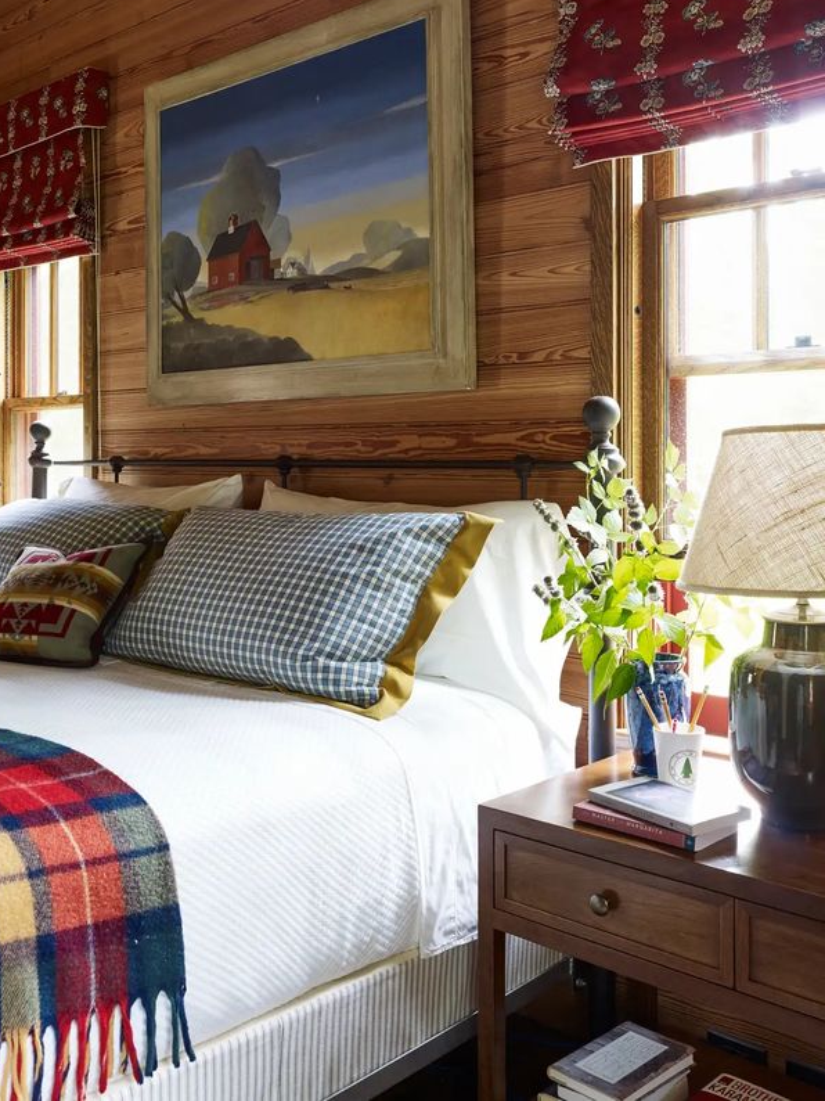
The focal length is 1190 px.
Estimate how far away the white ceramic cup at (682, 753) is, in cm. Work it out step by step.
Edge pixels: (681, 728), (681, 788)
True size ≈ 8.7 cm
Apparent size = 788 − 728 = 60 px
Depth = focal length × true size / apparent size = 1190 × 8.7 / 60 = 172.6 cm
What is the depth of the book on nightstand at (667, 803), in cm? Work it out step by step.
Edge pixels: (588, 799), (747, 811)
True size ≈ 22.2 cm
Apparent size = √((747 − 588)² + (811 − 799)²) = 159 px
Depth = focal length × true size / apparent size = 1190 × 22.2 / 159 = 166.2 cm
